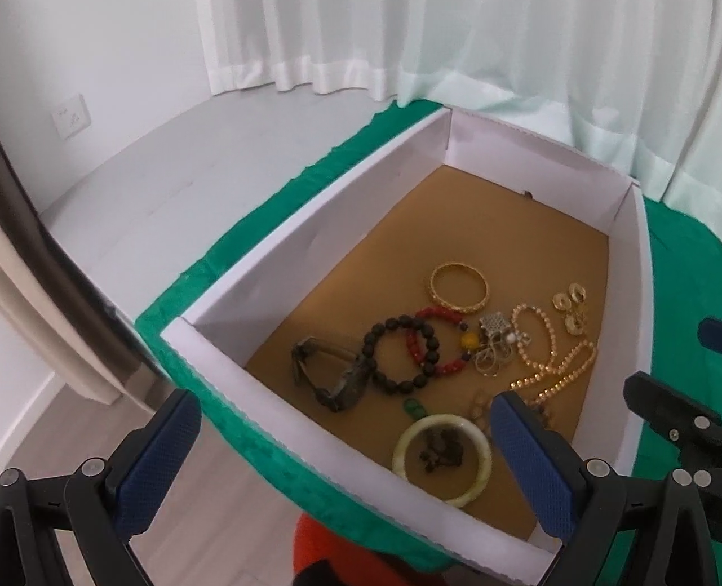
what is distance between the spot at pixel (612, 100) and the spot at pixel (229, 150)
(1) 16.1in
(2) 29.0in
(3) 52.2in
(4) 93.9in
2

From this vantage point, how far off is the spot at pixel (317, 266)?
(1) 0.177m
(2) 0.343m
2

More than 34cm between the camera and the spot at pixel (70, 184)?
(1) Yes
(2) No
1

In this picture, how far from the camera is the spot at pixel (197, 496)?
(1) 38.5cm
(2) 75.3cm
2

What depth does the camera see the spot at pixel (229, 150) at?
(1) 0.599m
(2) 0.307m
1

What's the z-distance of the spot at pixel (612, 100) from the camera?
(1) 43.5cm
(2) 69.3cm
1

